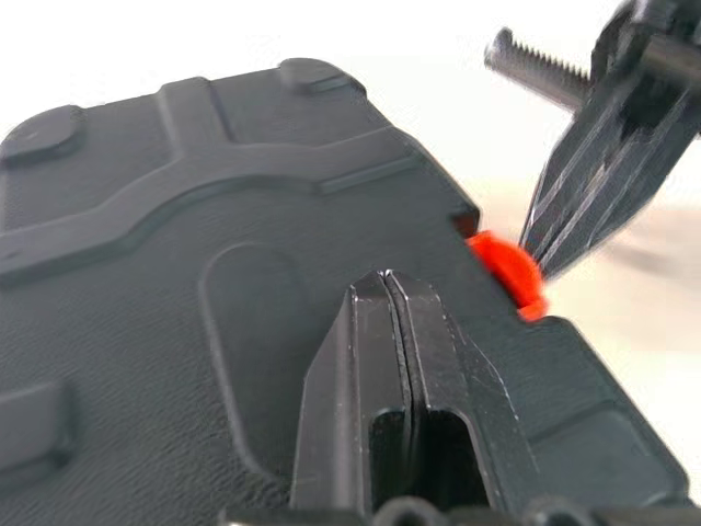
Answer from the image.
Q: Find the depth of the latch. In millimetres, please.
A: 116 mm
Q: The latch length? In millimetres, please.
A: 29 mm
Q: Measure the width of the latch from the image. In millimetres, please.
A: 11 mm
